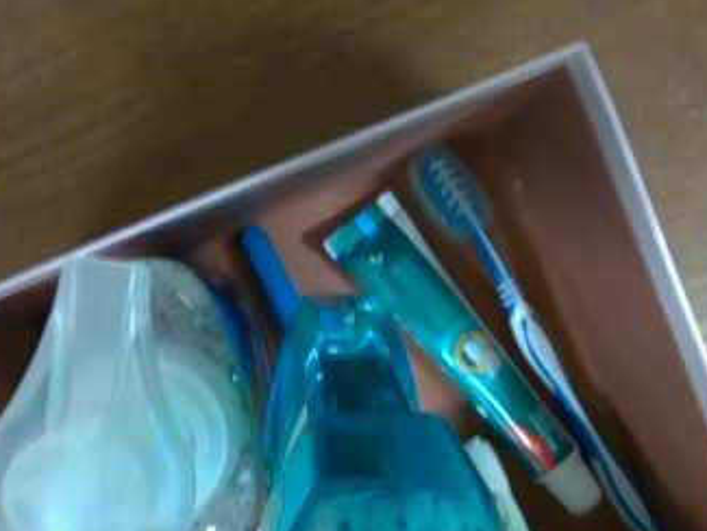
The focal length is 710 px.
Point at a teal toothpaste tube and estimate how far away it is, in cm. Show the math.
Location: (377, 249)
Endpoints: (354, 215), (584, 513)
Apparent span = √((584 - 354)² + (513 - 215)²) = 376 px
True span ≈ 15.4 cm
Distance = focal length × true span / apparent span = 710 × 15.4 / 376 = 29.1 cm
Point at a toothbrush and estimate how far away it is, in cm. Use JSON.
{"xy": [455, 199], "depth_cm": 27.5}
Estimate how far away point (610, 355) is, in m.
0.279
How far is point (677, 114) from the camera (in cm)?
30.1
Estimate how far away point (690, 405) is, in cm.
22.9
